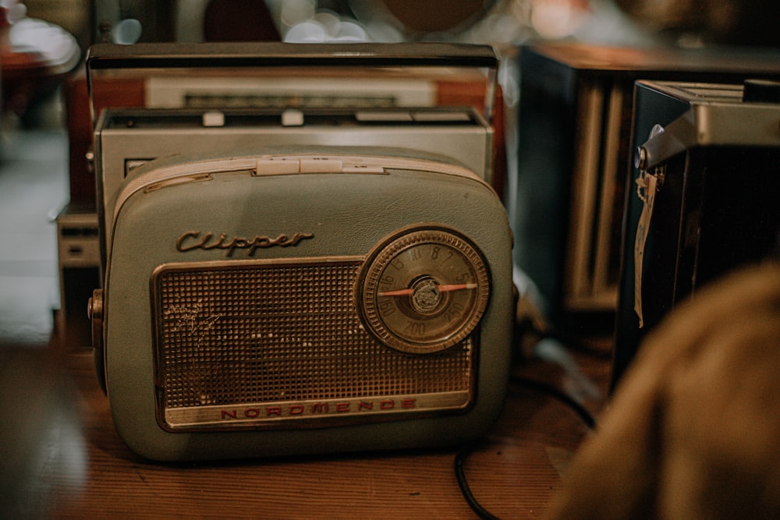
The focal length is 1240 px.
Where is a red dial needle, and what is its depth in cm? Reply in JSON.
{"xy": [438, 287], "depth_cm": 81.3}
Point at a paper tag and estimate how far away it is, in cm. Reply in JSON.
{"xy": [642, 235], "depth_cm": 82.4}
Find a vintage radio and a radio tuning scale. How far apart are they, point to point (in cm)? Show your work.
Vintage radio: at (303, 282), depth ≈ 80.0 cm
Radio tuning scale: at (423, 289), depth ≈ 81.1 cm
Difference across the image ≈ 7.7 cm
Depth difference = 81.1 − 80.0 = 1.1 cm
Straight-line distance = √(difference across the image² + depth difference²) = √(7.7² + 1.1²) = 7.8 cm
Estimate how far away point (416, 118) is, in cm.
92.3
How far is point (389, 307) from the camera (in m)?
0.810
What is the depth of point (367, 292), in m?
0.804
